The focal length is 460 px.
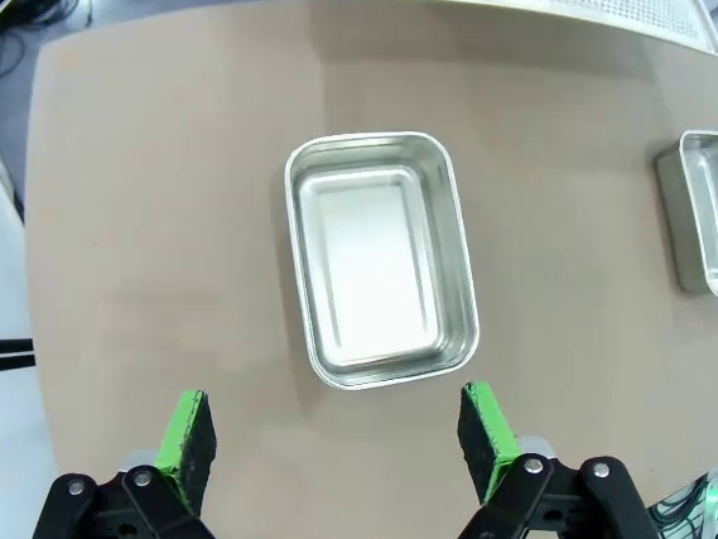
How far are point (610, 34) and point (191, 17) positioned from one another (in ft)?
1.538

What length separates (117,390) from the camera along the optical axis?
33.9 centimetres

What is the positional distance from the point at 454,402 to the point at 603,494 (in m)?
0.300

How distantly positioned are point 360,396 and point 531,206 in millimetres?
231

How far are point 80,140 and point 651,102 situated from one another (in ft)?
1.997

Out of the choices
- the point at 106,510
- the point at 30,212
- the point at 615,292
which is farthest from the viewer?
the point at 615,292

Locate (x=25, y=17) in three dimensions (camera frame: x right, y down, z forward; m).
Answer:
(-1.176, -0.905, 1.136)

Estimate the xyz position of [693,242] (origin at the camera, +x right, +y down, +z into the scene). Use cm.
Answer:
(34.8, -2.9, 38.8)

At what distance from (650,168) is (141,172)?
0.515 metres

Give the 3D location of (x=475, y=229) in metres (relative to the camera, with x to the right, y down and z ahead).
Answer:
(0.102, -0.036, 0.393)

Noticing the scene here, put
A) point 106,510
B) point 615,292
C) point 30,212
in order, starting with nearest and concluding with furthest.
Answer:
point 106,510, point 30,212, point 615,292

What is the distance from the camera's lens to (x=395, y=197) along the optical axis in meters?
0.384

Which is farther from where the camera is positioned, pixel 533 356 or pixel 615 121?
pixel 615 121

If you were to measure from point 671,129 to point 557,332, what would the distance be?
298mm

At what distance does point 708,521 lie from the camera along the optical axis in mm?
566

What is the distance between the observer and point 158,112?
14.36 inches

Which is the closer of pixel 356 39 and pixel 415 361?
pixel 415 361

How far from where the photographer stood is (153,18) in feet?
1.222

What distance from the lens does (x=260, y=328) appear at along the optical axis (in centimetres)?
36.1

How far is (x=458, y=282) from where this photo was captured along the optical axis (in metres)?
0.356

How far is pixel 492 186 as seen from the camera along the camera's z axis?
39.9cm

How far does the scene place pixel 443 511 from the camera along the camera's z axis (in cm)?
36.5

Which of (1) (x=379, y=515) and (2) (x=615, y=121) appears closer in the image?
(1) (x=379, y=515)
